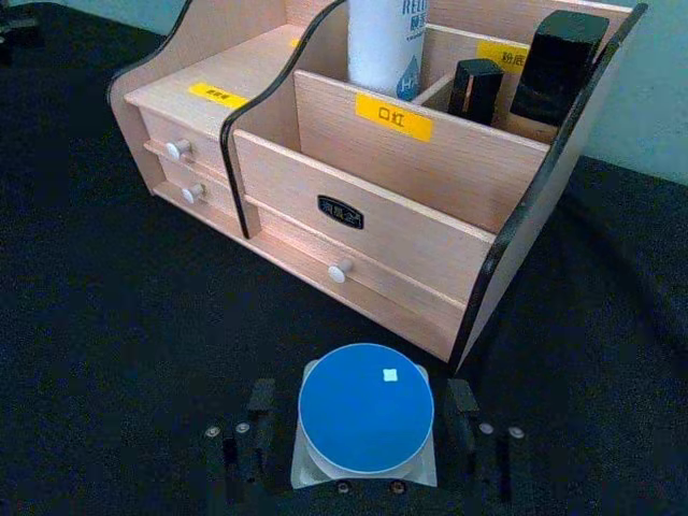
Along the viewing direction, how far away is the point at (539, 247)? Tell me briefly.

Close to 29 centimetres.

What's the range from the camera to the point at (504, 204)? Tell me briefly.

It's 23 centimetres away.

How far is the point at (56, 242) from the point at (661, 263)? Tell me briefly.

Close to 43 centimetres.

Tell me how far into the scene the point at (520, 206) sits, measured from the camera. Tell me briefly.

Close to 18 centimetres.

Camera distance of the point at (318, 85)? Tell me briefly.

Around 26 centimetres.

